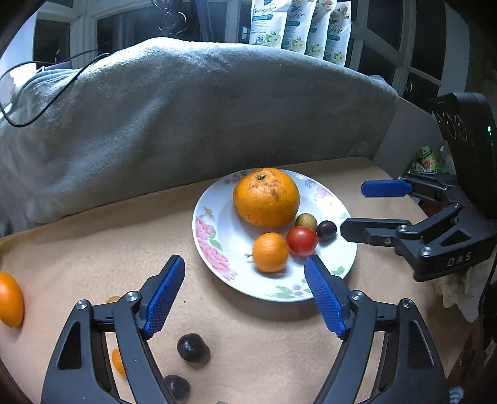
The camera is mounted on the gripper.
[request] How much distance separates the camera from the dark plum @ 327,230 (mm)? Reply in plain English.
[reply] The range from the camera to the dark plum @ 327,230 is 189 millimetres.
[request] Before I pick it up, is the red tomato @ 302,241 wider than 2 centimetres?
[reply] Yes
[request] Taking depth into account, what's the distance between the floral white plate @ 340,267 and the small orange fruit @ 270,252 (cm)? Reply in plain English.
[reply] The distance from the floral white plate @ 340,267 to the small orange fruit @ 270,252 is 7.1 centimetres.
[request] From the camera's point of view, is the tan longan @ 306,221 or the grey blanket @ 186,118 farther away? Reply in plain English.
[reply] In terms of distance to the camera, between the grey blanket @ 186,118 and the tan longan @ 306,221 the larger belongs to the tan longan.
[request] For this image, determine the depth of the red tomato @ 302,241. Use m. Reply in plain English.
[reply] The depth of the red tomato @ 302,241 is 0.179 metres.
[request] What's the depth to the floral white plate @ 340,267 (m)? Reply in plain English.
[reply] In this image, the depth of the floral white plate @ 340,267 is roughly 0.160 metres.
